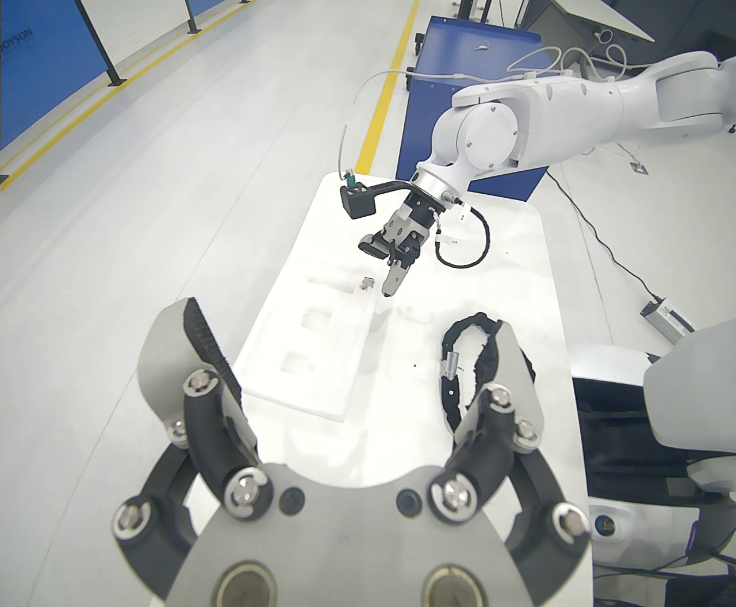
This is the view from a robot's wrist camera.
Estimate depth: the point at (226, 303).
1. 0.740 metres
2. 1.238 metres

2.

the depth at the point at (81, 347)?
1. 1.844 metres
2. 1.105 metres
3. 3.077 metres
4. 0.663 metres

2.

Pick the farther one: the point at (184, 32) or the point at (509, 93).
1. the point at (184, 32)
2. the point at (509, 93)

1.

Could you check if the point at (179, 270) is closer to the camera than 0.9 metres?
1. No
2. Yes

1.

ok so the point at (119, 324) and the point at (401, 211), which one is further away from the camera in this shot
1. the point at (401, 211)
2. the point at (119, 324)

2.

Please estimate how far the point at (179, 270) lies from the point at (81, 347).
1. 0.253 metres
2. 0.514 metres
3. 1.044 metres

2.

